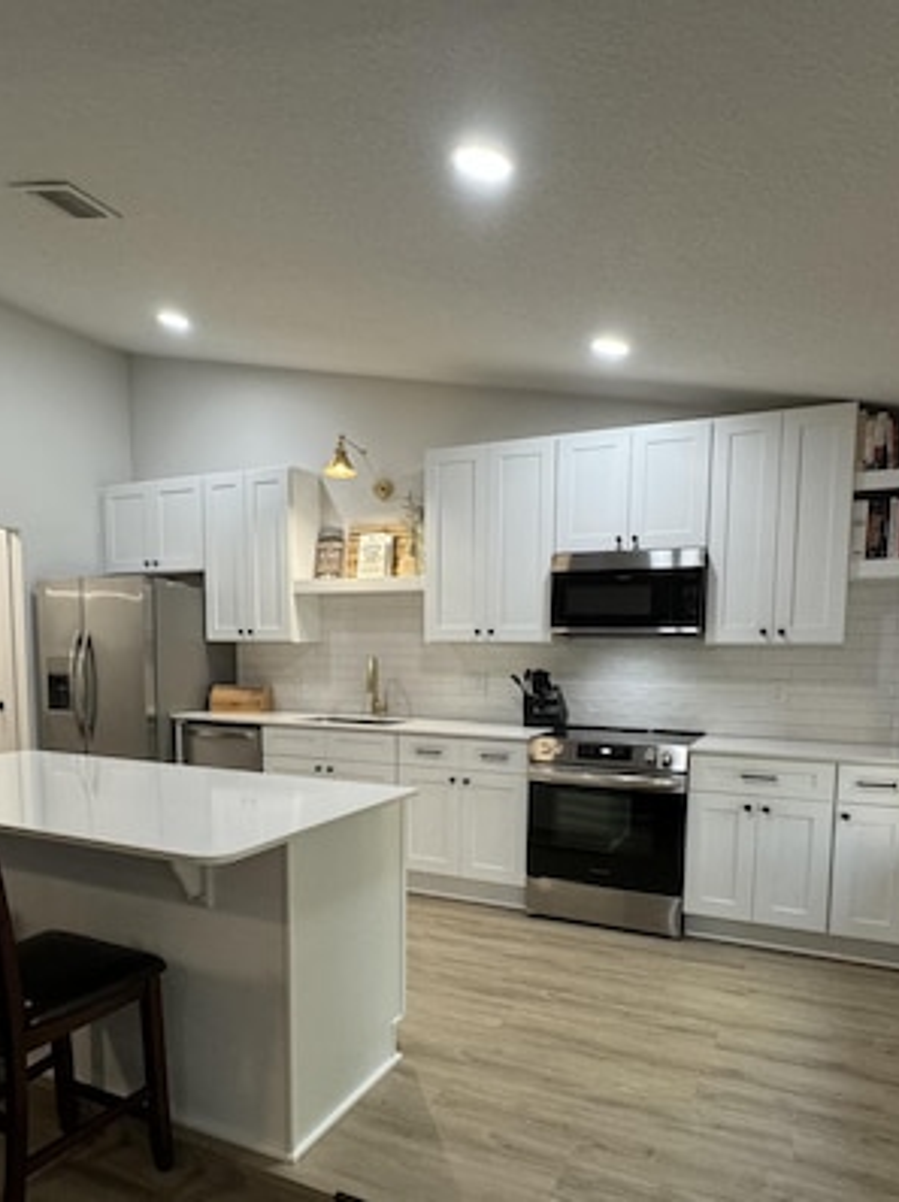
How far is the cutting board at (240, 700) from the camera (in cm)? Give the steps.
Edge pixels: (207, 697), (273, 700)
Physical span ≈ 42.6 cm
Span in pixels = sqrt((273 - 207)^2 + (700 - 697)^2) = 66 px
Focal length ≈ 750 px
Distance = focal length * physical span / span in pixels = 750 * 42.6 / 66 = 484.1 cm
